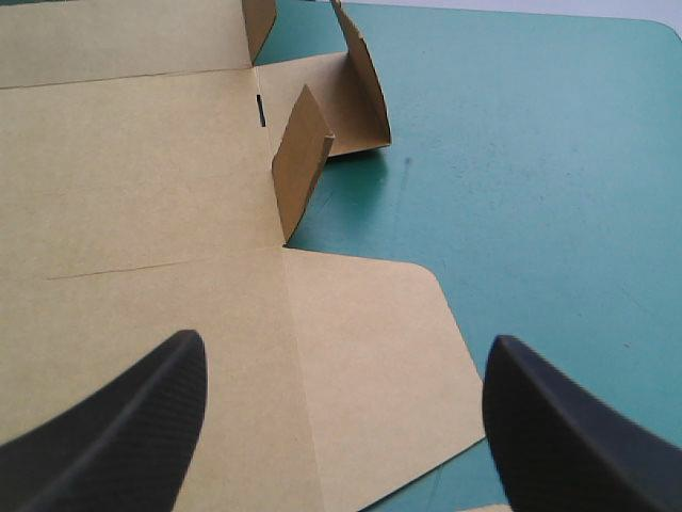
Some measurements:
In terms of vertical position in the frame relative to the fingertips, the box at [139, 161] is further up.
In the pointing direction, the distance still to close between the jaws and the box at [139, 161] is 32.4 centimetres.
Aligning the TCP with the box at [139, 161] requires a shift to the left.
